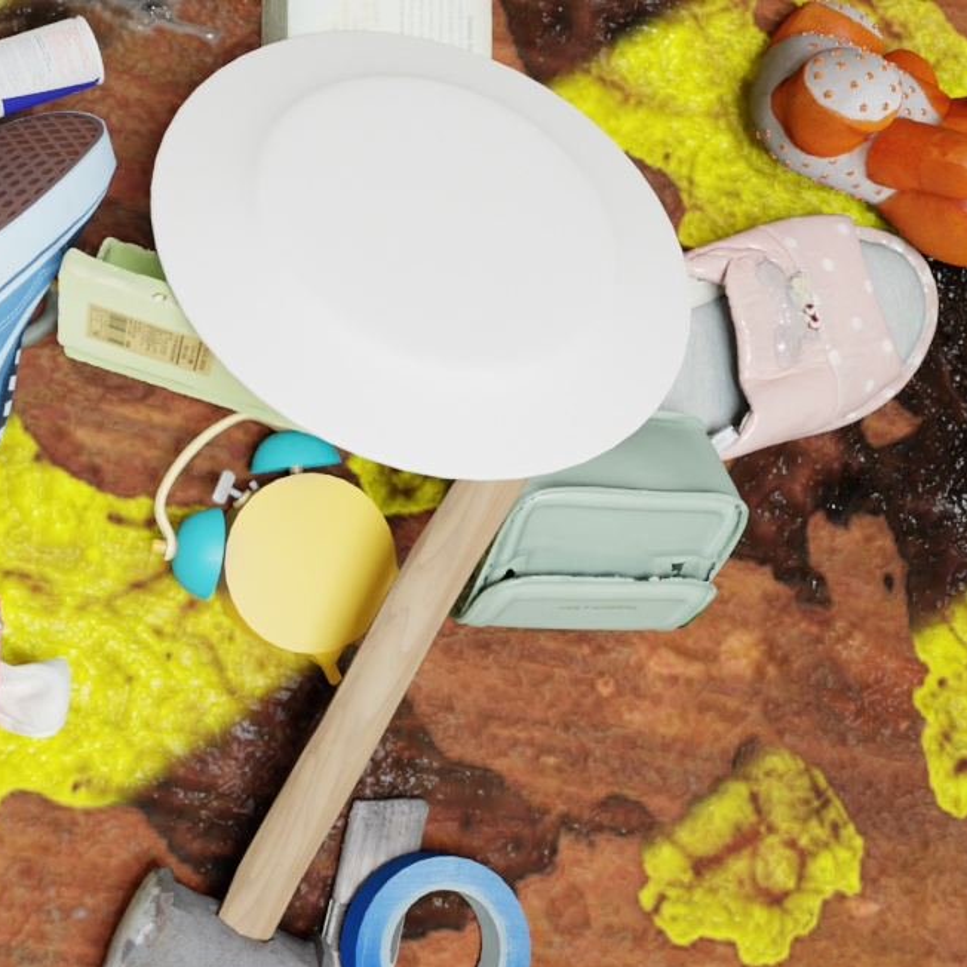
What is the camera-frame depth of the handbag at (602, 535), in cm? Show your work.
Edge pixels: (455, 620), (730, 476)
Actual size across the view ≈ 14.7 cm
Size in the image = √((730 − 455)² + (620 − 476)²) = 310 px
Focal length ≈ 1360 px
Depth = focal length × actual size / size in the image = 1360 × 14.7 / 310 = 64.5 cm
